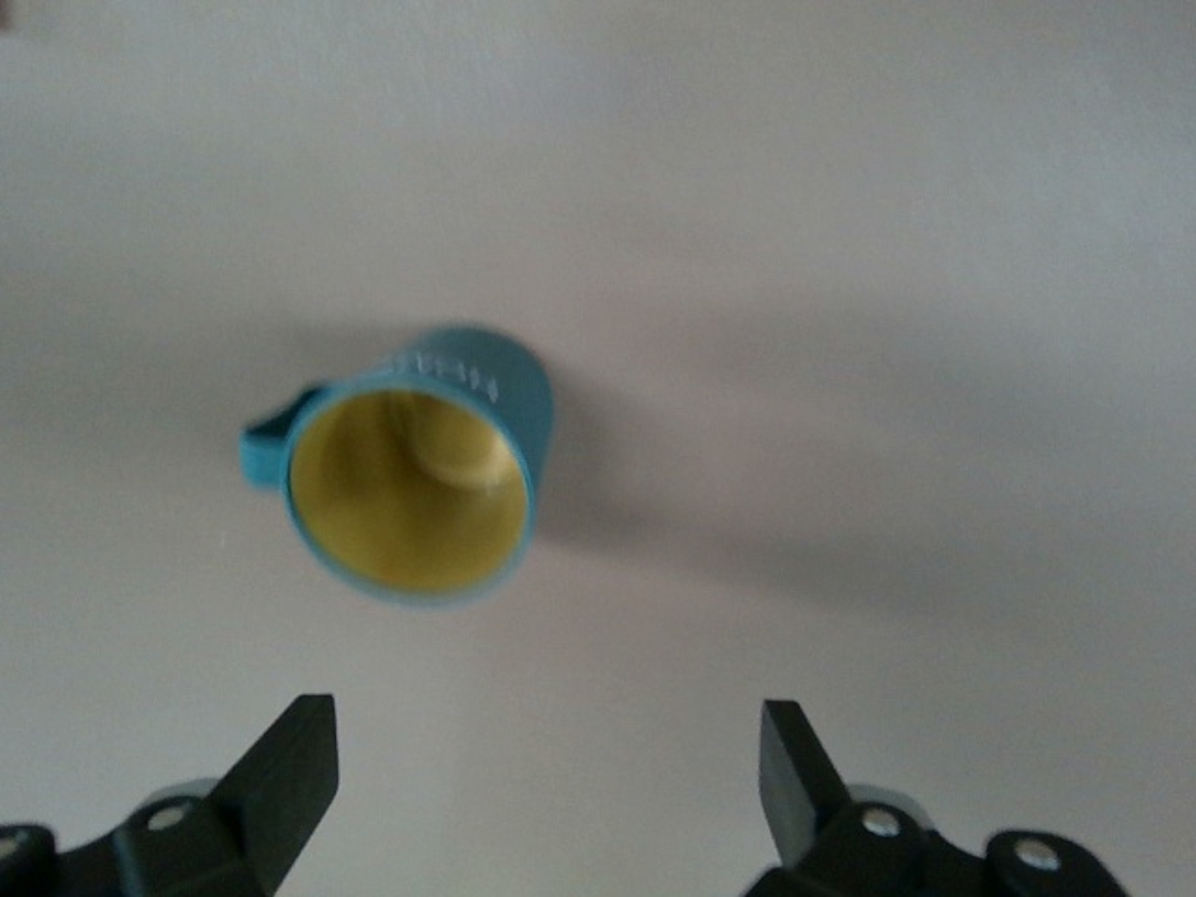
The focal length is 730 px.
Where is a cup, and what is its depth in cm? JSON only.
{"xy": [404, 466], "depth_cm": 31.8}
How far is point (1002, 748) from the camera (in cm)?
37.3
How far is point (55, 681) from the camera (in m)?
0.390
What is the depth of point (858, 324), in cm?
29.8
